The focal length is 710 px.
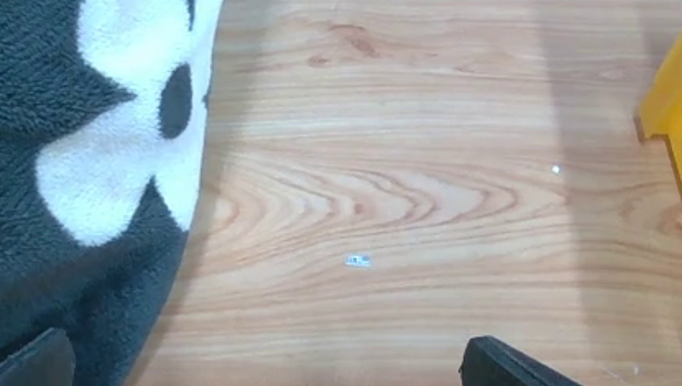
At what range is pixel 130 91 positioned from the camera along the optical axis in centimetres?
17.8

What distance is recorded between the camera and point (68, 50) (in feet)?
0.51

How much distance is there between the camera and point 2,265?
153 mm

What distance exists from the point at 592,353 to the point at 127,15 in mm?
170

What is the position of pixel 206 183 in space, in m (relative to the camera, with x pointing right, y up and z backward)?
(-0.050, 0.003, -0.261)

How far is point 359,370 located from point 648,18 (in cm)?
20.0

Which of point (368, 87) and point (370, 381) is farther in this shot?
point (368, 87)

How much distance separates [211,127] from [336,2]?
0.280 ft

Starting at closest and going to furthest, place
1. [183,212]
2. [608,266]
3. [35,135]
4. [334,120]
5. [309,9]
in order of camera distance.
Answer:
[35,135]
[183,212]
[608,266]
[334,120]
[309,9]

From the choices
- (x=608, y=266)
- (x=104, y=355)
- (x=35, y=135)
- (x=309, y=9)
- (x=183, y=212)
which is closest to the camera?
(x=35, y=135)

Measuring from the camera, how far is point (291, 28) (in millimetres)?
308

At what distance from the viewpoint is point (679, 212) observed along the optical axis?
0.26 m

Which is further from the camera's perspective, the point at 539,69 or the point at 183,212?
the point at 539,69

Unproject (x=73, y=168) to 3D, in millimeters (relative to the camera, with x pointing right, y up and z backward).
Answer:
(-65, 6, -168)

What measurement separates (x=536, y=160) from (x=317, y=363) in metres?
0.11

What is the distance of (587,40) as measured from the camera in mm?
308

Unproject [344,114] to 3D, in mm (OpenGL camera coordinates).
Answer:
(0, 30, -282)

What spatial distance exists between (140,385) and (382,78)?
0.15 m

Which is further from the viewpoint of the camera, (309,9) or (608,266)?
(309,9)

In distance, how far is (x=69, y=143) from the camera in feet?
0.54

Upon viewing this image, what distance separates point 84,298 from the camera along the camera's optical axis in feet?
0.63

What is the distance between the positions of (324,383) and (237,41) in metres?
0.15

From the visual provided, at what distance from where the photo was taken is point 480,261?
24.6cm
